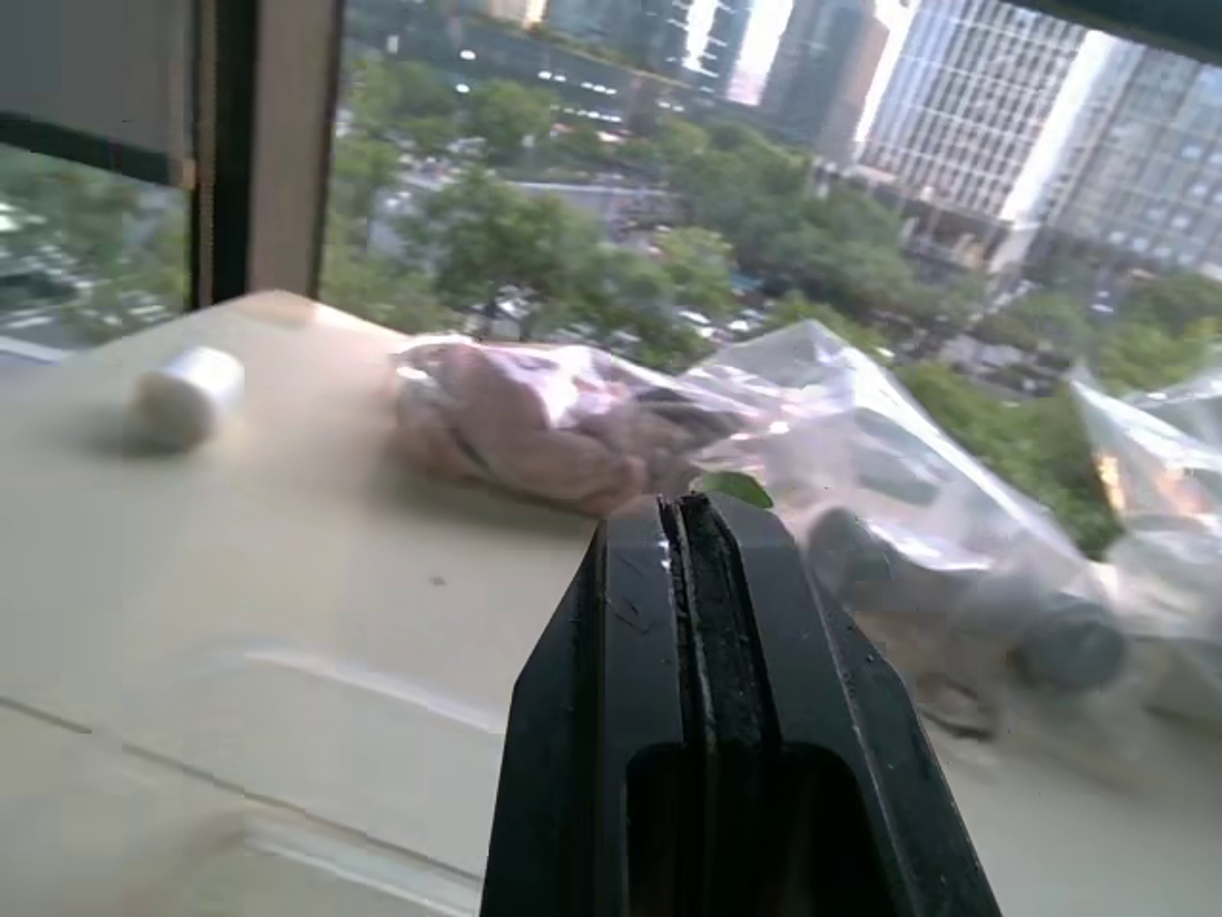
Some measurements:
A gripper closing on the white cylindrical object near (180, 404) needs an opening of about 4.4 centimeters.
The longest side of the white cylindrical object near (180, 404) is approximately 6.2 centimeters.
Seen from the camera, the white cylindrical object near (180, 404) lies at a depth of 39.2 centimeters.
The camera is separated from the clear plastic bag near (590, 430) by 43.2 centimeters.
